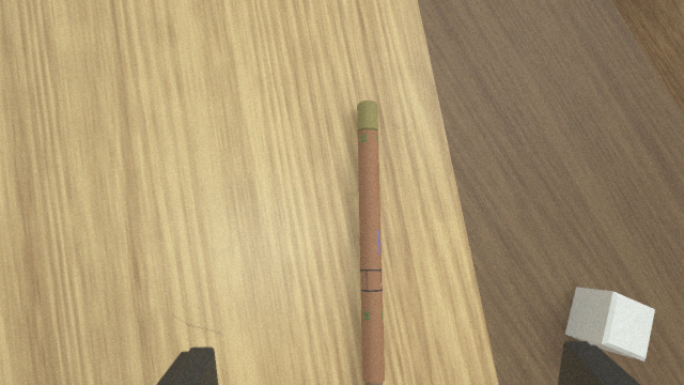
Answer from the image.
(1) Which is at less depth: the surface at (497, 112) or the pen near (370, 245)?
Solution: pen near (370, 245)
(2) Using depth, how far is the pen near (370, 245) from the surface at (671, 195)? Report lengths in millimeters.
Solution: 175
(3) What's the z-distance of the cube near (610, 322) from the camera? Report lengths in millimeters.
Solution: 172
